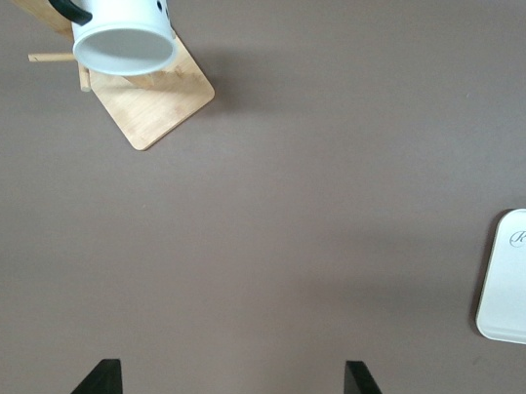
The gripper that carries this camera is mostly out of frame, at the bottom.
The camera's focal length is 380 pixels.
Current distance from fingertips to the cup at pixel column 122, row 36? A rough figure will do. Distance is 30 cm.
